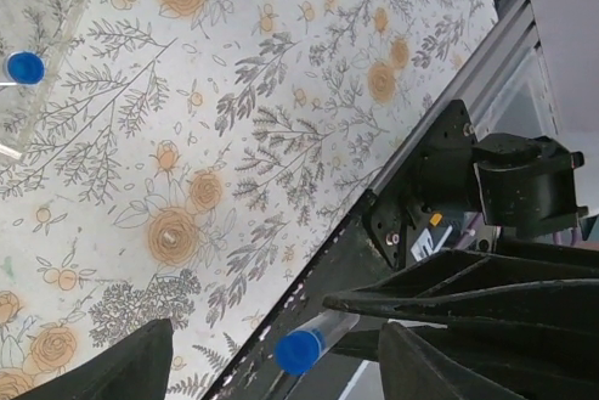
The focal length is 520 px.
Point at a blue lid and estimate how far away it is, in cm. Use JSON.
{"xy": [297, 353], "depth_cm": 16.7}
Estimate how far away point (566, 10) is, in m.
0.642
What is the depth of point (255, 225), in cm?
41.5
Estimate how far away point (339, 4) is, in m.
0.449
